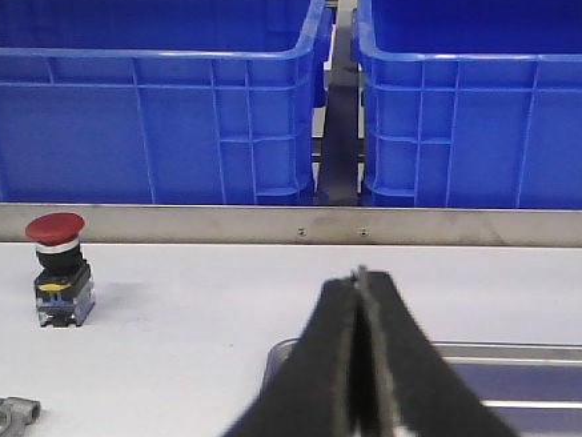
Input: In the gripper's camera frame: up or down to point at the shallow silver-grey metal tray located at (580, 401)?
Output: down
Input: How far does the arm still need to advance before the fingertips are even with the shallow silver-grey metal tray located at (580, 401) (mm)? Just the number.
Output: 221
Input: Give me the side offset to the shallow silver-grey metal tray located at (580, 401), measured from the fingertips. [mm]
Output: 136 to the right
